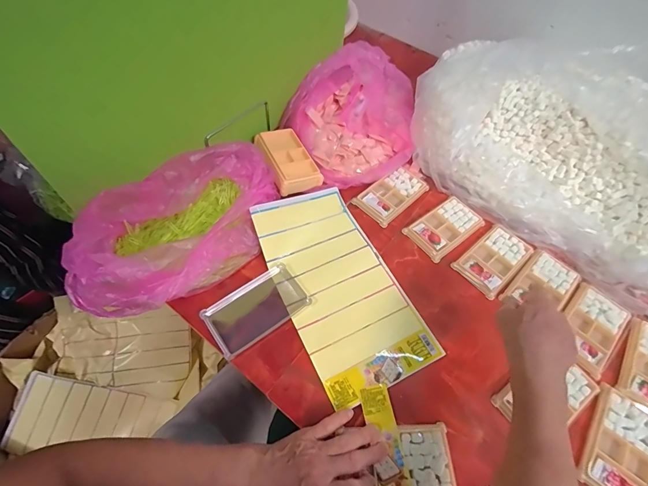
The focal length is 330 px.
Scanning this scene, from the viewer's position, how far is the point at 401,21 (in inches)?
37.61

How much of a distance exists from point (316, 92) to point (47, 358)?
36.99 inches

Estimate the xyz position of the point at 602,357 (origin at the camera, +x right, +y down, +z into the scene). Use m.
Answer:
(0.404, 0.167, 0.486)

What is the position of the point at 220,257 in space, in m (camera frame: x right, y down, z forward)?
(-0.158, 0.022, 0.509)

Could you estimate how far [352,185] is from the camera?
62.0 cm

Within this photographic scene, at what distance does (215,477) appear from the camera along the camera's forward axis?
1.168 ft

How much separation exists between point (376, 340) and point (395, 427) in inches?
4.43

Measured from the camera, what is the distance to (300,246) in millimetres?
556

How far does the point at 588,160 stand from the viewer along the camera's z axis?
615 mm

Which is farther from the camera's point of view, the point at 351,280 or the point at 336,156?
the point at 336,156

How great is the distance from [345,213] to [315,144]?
16.1cm

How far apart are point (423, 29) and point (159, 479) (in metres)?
1.096

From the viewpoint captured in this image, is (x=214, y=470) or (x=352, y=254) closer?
(x=214, y=470)

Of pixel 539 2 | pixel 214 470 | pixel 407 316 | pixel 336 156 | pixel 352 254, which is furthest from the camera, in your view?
pixel 539 2

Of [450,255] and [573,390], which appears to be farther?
[450,255]

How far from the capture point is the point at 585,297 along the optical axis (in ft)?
1.749

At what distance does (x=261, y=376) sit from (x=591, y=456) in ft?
1.395

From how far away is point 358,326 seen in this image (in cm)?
49.4

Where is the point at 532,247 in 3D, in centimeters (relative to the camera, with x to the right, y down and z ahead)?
(36.2, 0.8, 58.1)

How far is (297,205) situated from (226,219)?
5.02 inches

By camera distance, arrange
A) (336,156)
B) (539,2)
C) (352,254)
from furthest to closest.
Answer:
(539,2) > (336,156) > (352,254)

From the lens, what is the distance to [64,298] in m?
0.878

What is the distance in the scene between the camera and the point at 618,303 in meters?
0.532
